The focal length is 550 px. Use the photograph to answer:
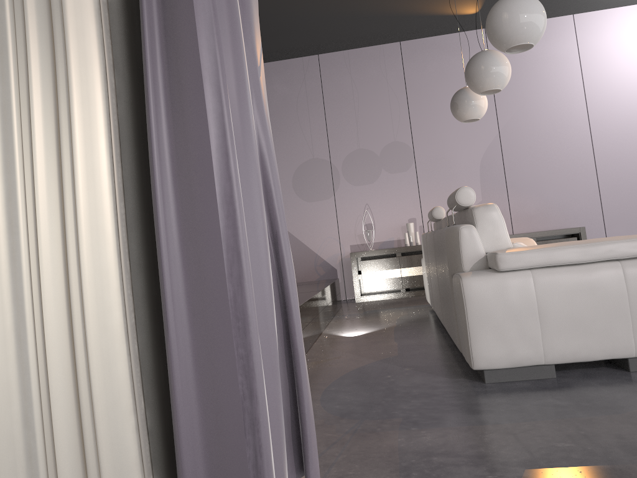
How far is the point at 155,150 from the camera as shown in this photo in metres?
0.86

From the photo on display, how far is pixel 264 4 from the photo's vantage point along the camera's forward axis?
5247mm

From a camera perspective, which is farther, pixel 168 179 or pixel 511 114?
pixel 511 114

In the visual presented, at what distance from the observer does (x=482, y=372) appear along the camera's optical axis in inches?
91.3

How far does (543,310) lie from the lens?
87.7 inches

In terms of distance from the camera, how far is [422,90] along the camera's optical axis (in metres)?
6.56

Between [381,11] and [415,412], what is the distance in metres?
4.66

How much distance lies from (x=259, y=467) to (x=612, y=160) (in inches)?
253

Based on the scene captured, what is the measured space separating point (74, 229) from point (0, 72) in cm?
24

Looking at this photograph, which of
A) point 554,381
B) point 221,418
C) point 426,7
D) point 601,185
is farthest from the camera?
point 601,185

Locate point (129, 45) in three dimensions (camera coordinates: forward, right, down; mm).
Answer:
(1028, -354, -311)

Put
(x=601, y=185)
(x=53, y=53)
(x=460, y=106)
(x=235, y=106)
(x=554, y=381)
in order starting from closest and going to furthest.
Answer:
(x=53, y=53), (x=235, y=106), (x=554, y=381), (x=460, y=106), (x=601, y=185)

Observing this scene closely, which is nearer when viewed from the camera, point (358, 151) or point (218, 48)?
point (218, 48)

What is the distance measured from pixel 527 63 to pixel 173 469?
21.2 ft

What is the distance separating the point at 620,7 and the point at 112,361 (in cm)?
714

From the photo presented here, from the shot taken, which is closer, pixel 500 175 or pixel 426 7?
pixel 426 7

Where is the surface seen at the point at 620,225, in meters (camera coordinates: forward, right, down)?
(6.19, 3.39, 0.16)

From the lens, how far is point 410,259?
238 inches

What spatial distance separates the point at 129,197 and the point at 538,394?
1733mm

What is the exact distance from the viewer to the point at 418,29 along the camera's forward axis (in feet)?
20.7

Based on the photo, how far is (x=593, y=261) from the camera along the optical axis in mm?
2219

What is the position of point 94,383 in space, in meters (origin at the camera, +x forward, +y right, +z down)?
(0.82, -0.34, 0.26)

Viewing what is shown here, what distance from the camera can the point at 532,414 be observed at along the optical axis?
184cm
